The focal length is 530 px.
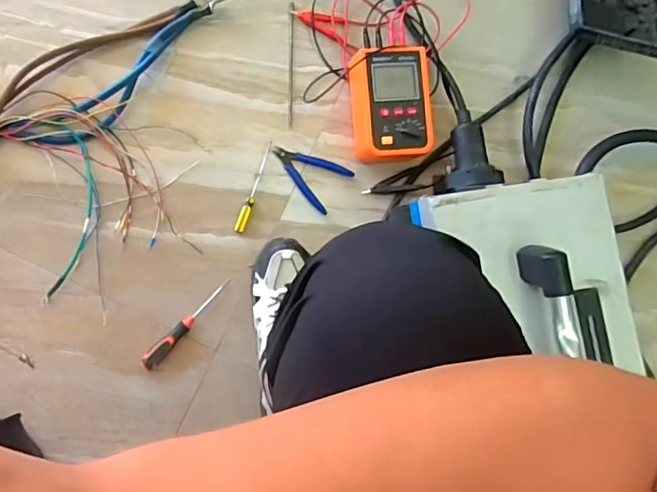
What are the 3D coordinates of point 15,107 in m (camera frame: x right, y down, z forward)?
(-0.451, -0.201, 0.701)

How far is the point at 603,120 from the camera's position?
963 mm

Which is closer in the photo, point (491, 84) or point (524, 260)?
point (524, 260)

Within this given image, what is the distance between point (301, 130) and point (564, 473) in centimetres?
68.1

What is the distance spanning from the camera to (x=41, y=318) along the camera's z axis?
70.9 cm

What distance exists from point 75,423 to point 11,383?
105 millimetres

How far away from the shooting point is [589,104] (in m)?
0.95

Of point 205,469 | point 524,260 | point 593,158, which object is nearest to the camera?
point 205,469

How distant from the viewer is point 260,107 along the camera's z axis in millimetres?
807

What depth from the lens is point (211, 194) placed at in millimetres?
777

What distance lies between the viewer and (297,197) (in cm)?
81.0

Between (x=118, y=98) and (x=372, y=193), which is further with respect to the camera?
(x=372, y=193)

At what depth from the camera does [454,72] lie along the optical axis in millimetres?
871

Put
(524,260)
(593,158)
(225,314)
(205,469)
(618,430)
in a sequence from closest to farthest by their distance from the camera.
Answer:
1. (205,469)
2. (618,430)
3. (524,260)
4. (225,314)
5. (593,158)

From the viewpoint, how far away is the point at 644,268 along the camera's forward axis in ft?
3.15

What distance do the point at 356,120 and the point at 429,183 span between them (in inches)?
6.08

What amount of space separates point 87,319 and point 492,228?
55.6cm

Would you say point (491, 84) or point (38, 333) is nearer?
point (38, 333)

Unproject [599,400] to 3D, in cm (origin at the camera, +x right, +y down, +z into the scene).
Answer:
(10.1, 5.8, 22.5)

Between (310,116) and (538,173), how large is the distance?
36.6 centimetres

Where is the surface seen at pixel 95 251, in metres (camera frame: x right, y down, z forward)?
(-0.337, 0.008, 0.728)

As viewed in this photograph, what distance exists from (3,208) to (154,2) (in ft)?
1.28

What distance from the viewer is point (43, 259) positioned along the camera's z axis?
716mm
